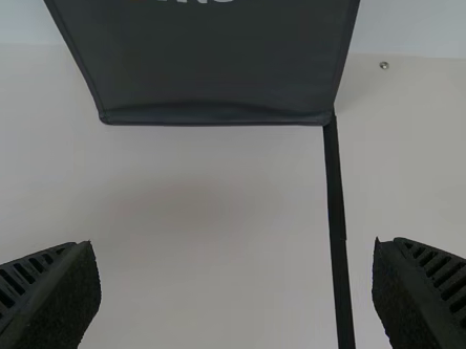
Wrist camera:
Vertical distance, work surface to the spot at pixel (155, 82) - 7 centimetres
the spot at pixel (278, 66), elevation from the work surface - 10 centimetres
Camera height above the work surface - 43 centimetres
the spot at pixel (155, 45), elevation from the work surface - 13 centimetres
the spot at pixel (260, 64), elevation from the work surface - 10 centimetres
